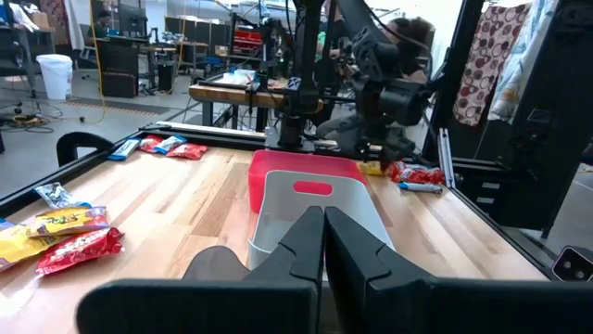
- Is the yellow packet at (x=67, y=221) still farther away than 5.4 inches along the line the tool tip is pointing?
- Yes
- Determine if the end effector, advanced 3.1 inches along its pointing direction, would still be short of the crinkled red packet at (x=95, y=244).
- Yes
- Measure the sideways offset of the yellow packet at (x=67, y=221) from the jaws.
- 11.7 inches left
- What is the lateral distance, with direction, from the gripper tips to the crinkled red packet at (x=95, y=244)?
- 9.4 inches left
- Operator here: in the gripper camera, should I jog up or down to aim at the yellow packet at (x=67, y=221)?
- Down
